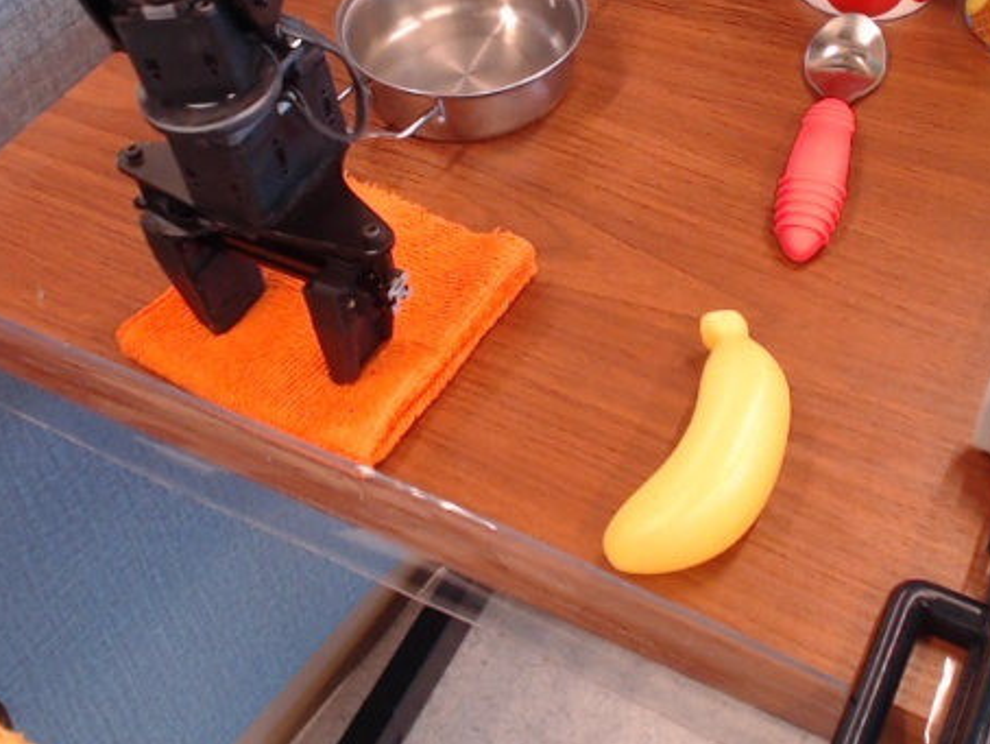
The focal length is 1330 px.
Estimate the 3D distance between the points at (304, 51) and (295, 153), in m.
0.031
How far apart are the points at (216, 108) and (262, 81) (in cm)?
1.5
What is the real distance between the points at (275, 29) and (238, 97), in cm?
2.1
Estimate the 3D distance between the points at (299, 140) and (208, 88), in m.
0.041
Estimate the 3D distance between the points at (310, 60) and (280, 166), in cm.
3.3
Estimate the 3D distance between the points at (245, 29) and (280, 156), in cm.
4.4
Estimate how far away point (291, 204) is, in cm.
40.0
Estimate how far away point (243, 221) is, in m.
0.394
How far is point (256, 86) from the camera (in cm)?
37.0
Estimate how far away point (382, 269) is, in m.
0.394
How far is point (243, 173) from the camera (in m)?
0.377
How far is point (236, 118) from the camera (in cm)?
36.1
